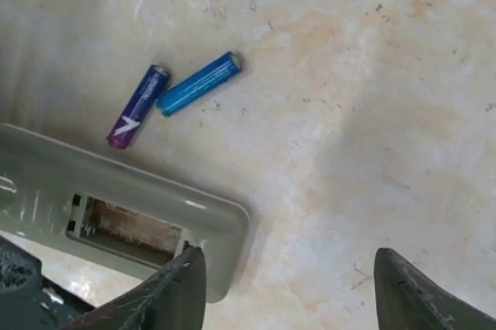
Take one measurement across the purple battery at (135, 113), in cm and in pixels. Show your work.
Actual span: about 4.4 cm
Endpoints: (114, 147), (163, 68)
Span in the image = sqrt((163 - 114)^2 + (147 - 68)^2) = 93 px
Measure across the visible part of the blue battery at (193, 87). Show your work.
Actual span: about 4.3 cm
Endpoints: (160, 109), (238, 59)
Span in the image = sqrt((238 - 160)^2 + (109 - 59)^2) = 93 px
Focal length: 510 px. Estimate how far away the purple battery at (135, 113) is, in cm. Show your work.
Depth = focal length * actual span / span in the image = 510 * 4.4 / 93 = 24.1 cm
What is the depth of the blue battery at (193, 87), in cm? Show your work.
Depth = focal length * actual span / span in the image = 510 * 4.3 / 93 = 23.6 cm
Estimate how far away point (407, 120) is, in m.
0.21
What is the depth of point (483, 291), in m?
0.22
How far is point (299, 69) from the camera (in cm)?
22.1
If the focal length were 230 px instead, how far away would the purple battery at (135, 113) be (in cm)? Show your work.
Depth = focal length * actual span / span in the image = 230 * 4.4 / 93 = 10.9 cm
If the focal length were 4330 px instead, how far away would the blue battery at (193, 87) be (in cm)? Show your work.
Depth = focal length * actual span / span in the image = 4330 * 4.3 / 93 = 200.2 cm
